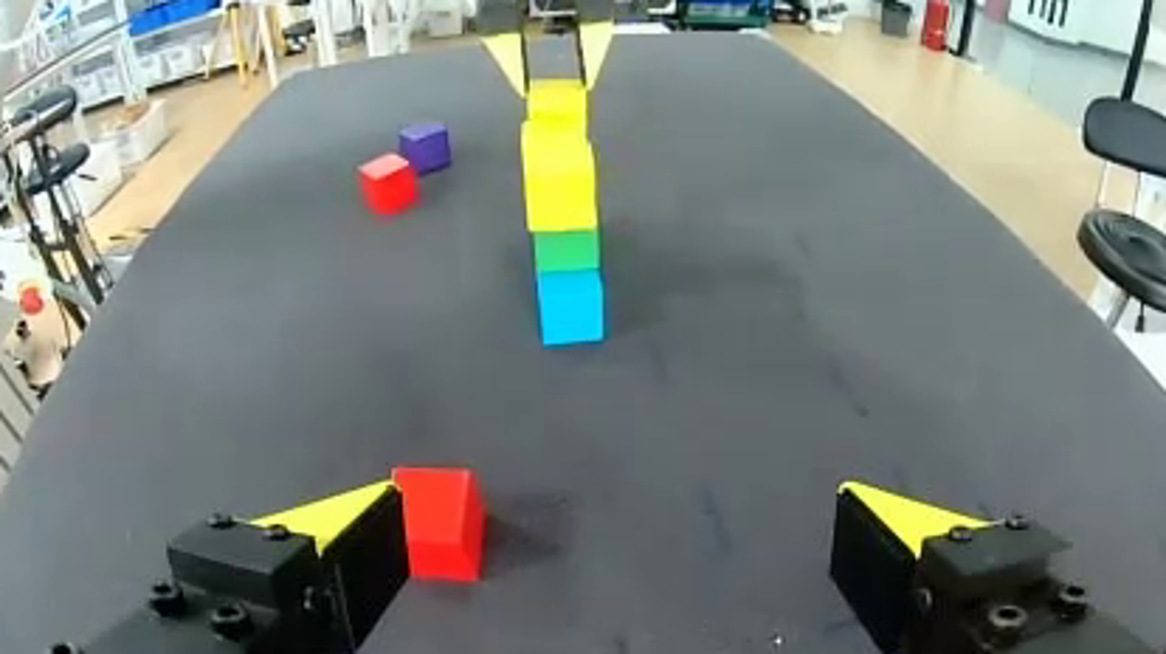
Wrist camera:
If a scanner read this picture from top to bottom, which of the purple cube located at (426, 147) or the blue cube located at (570, 291) would get scanned last?
1: the blue cube
2: the purple cube
Answer: 1
With one ping from a sonar on the camera, would it pick up the echo off the red cube located at (443, 508) after the one off the blue cube located at (570, 291)?
1: no
2: yes
Answer: 1
